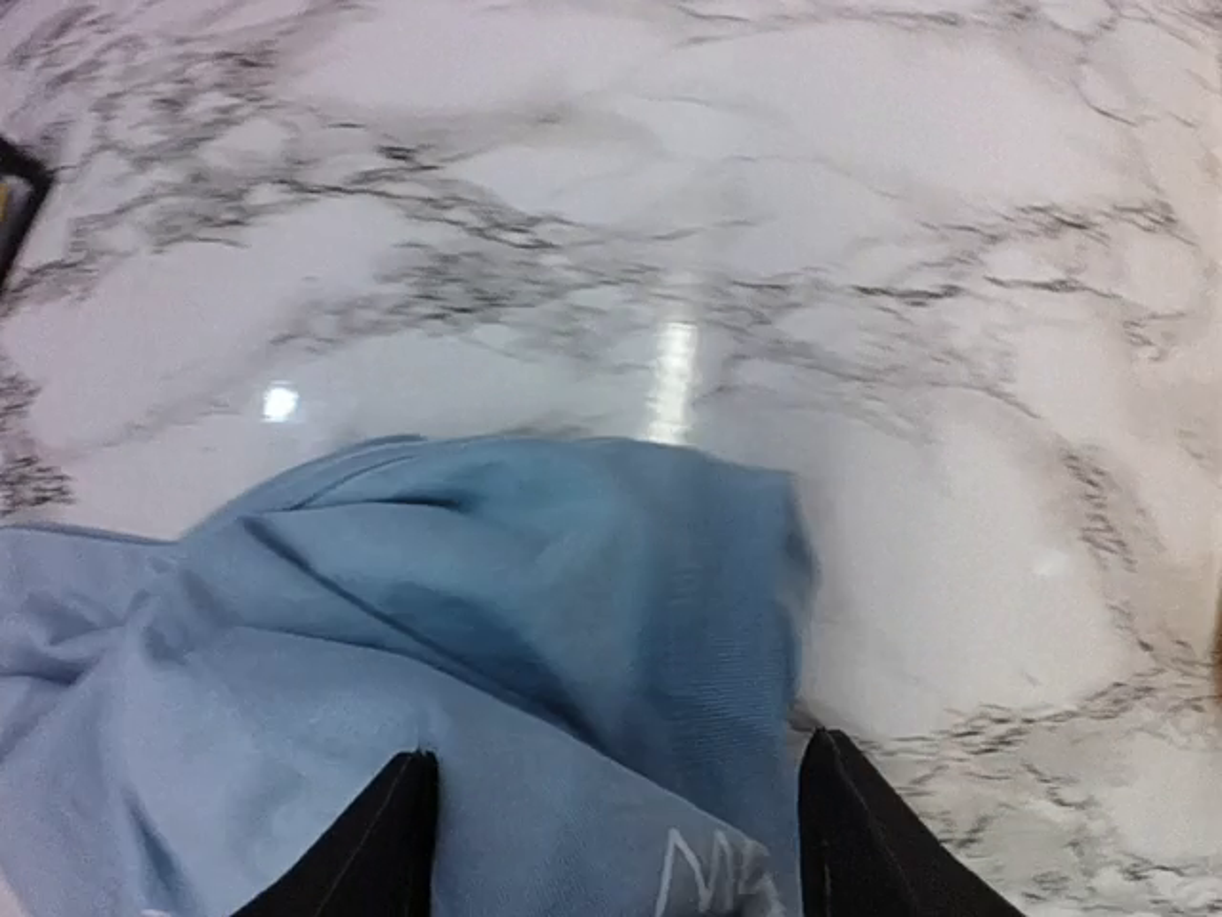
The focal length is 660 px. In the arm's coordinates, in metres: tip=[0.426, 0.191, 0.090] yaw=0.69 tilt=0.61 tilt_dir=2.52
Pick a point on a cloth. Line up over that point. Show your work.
Cloth: pixel (548, 616)
Where the gripper would land: (602, 787)
Gap right in the image: about -0.015 m
Gap up in the image: about 0.024 m
Image right, in the arm's axes = (cos(yaw), sin(yaw)) = (cos(0.69), sin(0.69)) = (0.771, 0.637)
Image up, in the arm's axes = (-sin(yaw), cos(yaw)) = (-0.637, 0.771)
Move = gap right * image right + gap up * image up = -0.015 * (0.771, 0.637) + 0.024 * (-0.637, 0.771) = (-0.027, 0.009) m
Target = tip + move = (0.426, 0.191) + (-0.027, 0.009) = (0.399, 0.200) m
Length of the move = sqrt((-0.027)^2 + 0.009^2) = 0.028 m
Lined up before moving (within 0.02 m)? 0.028 >= 0.02, so no
